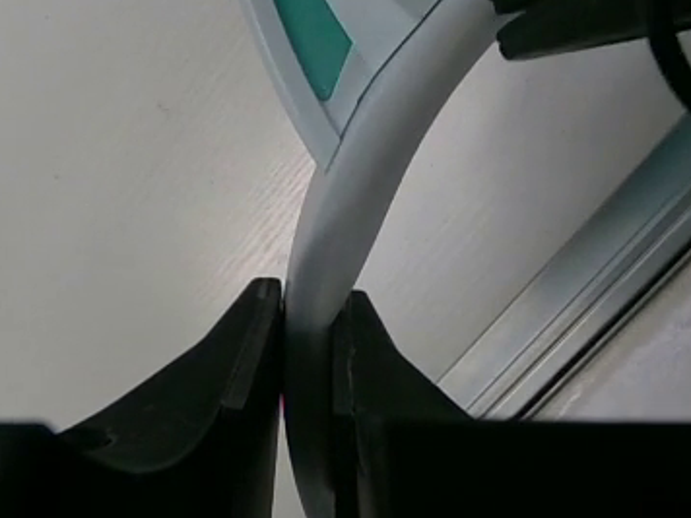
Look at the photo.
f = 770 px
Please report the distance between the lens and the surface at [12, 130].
38.1 cm
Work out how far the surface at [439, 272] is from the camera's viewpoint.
35.4 cm
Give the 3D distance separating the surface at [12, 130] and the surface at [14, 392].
14.6 cm
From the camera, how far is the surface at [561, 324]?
34.9 cm
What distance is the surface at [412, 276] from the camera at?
35.8 cm
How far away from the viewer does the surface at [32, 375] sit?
41.8 cm
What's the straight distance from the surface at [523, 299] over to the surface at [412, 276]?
5.1 cm
